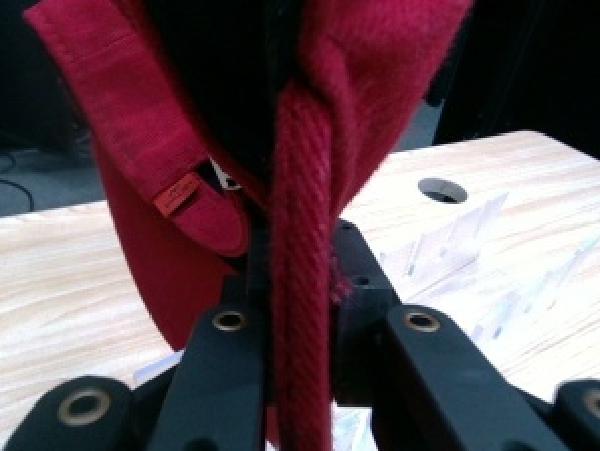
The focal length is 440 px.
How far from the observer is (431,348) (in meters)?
0.07

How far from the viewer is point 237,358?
65 millimetres

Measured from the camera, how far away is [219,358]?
0.07 meters

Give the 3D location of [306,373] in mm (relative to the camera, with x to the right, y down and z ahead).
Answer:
(1, 23, 68)

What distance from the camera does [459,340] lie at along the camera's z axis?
0.07 meters

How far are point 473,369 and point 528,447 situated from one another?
14 mm

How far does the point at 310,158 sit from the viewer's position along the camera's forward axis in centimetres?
6.2

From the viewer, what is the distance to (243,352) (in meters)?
0.07

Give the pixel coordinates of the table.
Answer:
[441,191]

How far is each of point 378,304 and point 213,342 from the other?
0.03 meters

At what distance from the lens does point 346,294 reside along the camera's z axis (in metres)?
0.08

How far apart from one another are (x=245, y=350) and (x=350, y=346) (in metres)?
0.02

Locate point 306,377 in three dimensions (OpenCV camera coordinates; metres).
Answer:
(0.001, 0.023, 0.068)

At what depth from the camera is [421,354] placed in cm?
6.7
